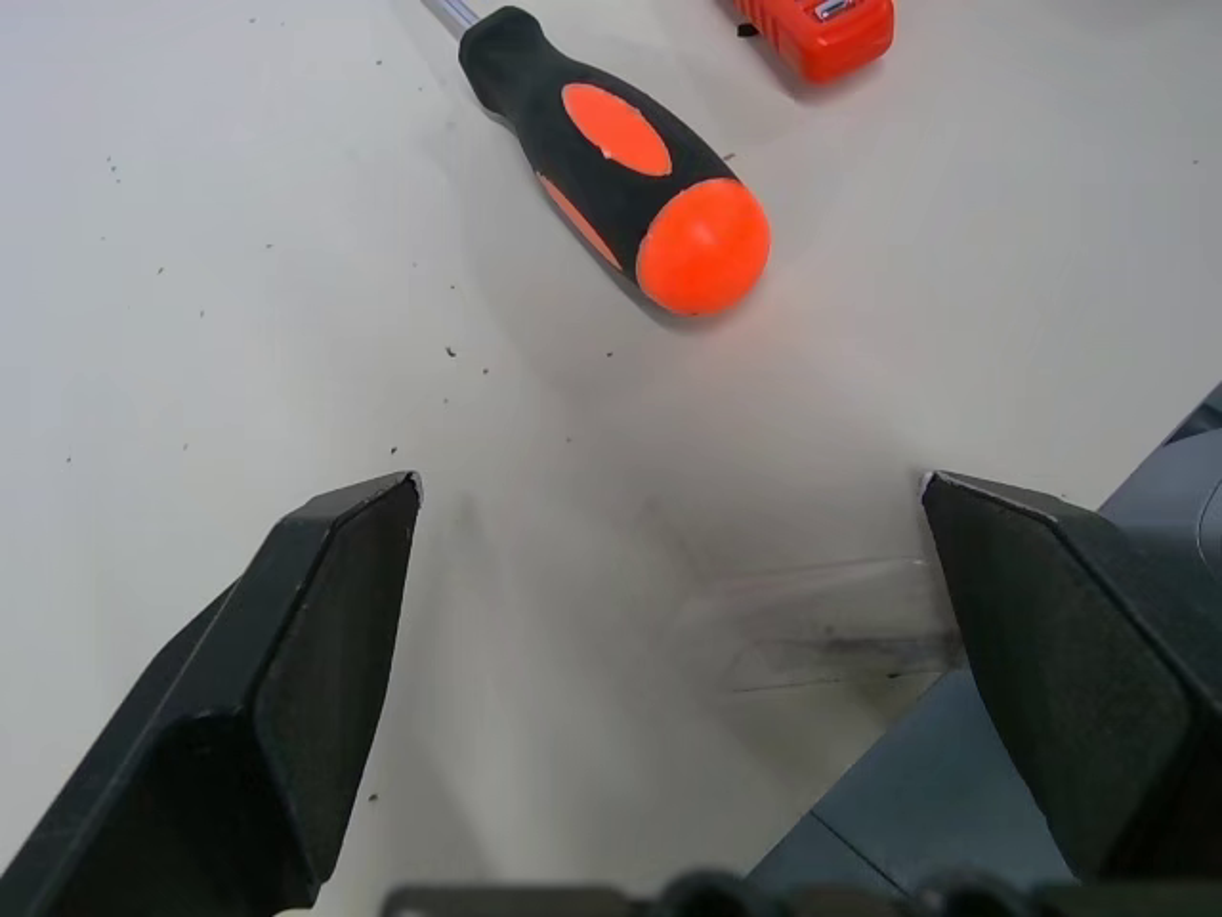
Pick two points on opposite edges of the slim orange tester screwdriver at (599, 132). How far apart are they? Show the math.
Actual size ≈ 2.2 cm
Edges: (544, 188), (640, 92)
Size in pixels = √((640 - 544)² + (188 - 92)²) = 136 px
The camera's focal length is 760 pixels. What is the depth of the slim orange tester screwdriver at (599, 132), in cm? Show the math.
Depth = focal length × actual size / size in pixels = 760 × 2.2 / 136 = 12.3 cm
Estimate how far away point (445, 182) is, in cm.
14.6
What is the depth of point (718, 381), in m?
0.12
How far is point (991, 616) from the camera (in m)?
0.09
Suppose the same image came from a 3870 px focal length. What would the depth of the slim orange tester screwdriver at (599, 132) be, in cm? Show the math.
Depth = focal length × actual size / size in pixels = 3870 × 2.2 / 136 = 62.6 cm
